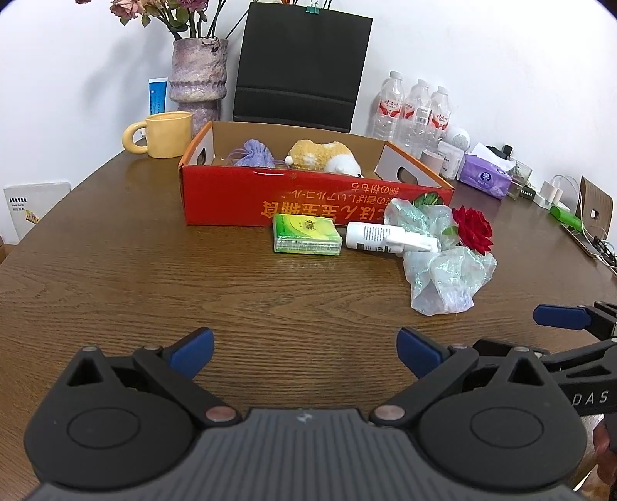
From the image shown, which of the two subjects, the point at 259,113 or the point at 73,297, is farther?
the point at 259,113

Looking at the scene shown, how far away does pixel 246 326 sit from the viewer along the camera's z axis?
208mm

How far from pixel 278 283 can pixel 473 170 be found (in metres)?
0.61

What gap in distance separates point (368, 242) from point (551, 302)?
11.51 inches

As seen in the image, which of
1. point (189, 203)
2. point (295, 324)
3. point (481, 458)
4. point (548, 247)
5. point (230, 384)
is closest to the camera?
point (481, 458)

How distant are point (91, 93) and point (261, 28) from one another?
1.713 feet

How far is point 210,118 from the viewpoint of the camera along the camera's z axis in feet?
1.86

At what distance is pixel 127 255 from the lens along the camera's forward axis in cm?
24.6

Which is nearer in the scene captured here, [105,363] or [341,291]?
[105,363]

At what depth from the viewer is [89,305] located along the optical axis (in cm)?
19.0

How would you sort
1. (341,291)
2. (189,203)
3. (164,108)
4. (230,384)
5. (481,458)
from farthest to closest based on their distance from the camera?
(164,108) > (189,203) > (341,291) > (230,384) > (481,458)

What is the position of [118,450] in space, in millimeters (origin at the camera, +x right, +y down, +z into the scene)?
(-38, 39, 39)

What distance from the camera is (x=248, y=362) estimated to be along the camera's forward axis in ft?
0.60

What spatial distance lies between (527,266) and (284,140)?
460 mm

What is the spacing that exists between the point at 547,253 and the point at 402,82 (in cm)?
53.9

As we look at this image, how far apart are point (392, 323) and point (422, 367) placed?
0.13m

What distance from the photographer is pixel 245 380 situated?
0.17m

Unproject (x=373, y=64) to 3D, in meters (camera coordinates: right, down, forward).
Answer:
(0.167, -0.488, 0.589)

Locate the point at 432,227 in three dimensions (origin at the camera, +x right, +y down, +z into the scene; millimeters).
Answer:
(140, -34, 299)

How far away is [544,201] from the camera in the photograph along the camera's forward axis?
69.0 cm

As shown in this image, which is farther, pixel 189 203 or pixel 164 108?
pixel 164 108

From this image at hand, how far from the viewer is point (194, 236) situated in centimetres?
28.6

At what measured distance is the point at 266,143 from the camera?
46.7 centimetres
